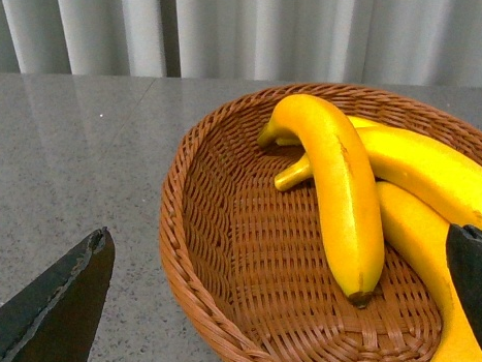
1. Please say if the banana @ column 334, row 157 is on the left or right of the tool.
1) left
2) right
2) right
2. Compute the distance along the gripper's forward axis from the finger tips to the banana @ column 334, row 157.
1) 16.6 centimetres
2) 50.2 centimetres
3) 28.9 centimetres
1) 16.6 centimetres
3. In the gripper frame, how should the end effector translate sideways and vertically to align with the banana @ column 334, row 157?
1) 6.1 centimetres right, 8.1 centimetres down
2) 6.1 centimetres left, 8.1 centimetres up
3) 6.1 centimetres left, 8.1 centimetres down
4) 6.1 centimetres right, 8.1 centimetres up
1) 6.1 centimetres right, 8.1 centimetres down
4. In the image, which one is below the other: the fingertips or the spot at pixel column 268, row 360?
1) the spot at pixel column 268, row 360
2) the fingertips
1) the spot at pixel column 268, row 360
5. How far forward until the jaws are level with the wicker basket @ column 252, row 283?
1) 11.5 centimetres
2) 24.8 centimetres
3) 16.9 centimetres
1) 11.5 centimetres
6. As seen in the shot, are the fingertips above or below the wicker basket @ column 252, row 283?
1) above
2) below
1) above
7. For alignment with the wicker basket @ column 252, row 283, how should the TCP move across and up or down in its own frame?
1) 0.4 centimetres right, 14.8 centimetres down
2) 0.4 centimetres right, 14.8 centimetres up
1) 0.4 centimetres right, 14.8 centimetres down
